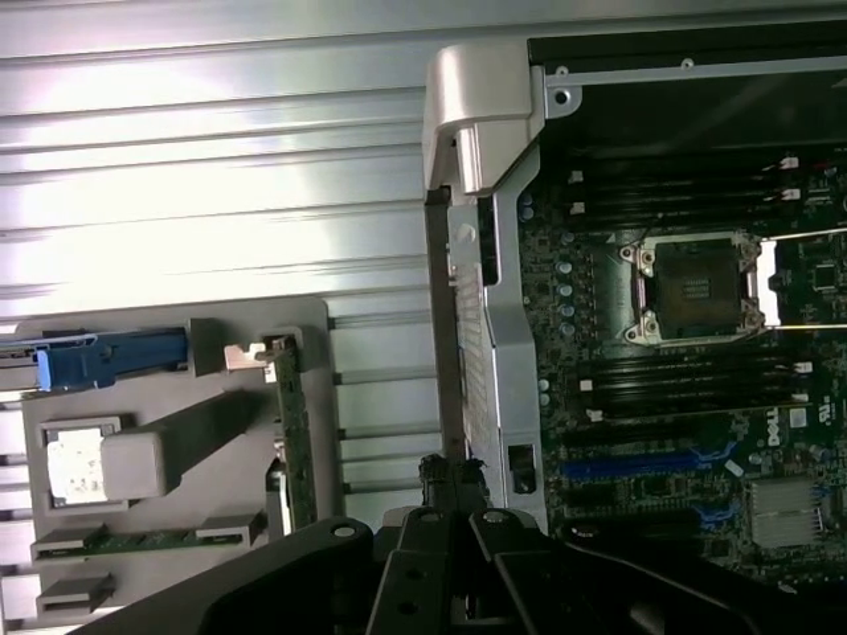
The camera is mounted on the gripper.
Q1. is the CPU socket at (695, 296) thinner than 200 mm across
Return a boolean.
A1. true

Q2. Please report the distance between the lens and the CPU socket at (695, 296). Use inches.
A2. about 13.9 in

